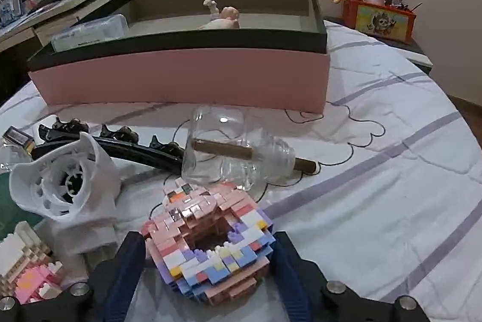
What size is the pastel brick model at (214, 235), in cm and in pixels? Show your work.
Physical span ≈ 5.1 cm
Opposite edges: (174, 290), (246, 193)
Span in pixels = √((246 - 174)² + (290 - 193)²) = 121 px
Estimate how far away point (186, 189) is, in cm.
12.4
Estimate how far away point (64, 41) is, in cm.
21.5
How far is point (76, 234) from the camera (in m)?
0.113
